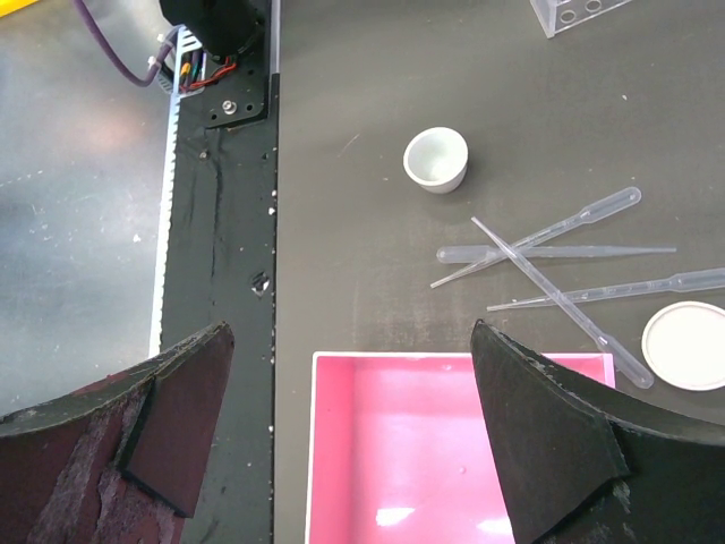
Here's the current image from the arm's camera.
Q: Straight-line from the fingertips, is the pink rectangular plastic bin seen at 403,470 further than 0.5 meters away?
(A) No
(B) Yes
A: A
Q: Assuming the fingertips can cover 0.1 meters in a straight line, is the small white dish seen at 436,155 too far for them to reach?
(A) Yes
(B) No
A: A
